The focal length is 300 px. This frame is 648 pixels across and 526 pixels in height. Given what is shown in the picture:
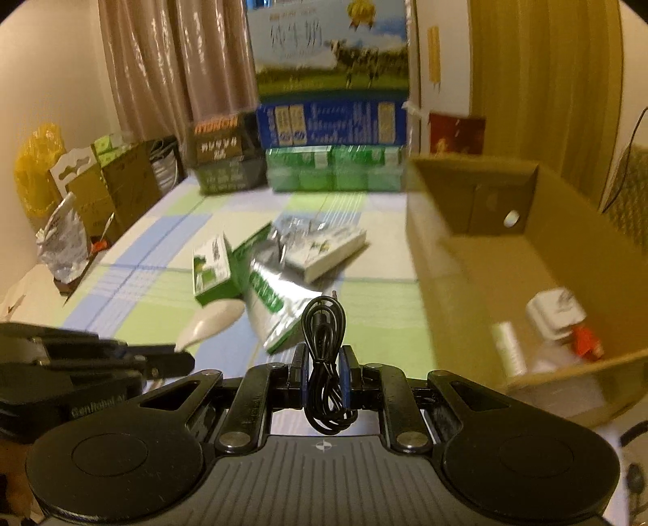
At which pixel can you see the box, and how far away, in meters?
(526,259), 0.377 meters

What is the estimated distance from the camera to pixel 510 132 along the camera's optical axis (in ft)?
1.923

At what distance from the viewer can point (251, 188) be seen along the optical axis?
63.7 centimetres

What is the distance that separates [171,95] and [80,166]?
0.636m

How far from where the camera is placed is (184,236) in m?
0.522

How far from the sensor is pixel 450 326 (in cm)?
21.8

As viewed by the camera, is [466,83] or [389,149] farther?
[466,83]

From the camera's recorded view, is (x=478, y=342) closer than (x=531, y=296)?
Yes

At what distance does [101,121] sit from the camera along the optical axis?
4.548 feet

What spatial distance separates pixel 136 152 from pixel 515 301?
153.1 centimetres

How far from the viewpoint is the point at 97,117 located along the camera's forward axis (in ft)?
4.428

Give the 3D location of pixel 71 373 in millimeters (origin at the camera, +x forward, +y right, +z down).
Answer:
(99, -117, 44)

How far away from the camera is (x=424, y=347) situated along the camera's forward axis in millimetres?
294

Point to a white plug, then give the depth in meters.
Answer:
(555,315), 0.257 meters

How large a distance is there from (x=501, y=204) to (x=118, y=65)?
2.167 meters

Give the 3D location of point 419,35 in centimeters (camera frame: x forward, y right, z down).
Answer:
(99.9, 44.2, -111.5)

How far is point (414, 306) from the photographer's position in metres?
0.340

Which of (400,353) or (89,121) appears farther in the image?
(89,121)

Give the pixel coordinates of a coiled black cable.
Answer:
(324, 344)

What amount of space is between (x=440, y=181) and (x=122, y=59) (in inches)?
81.53
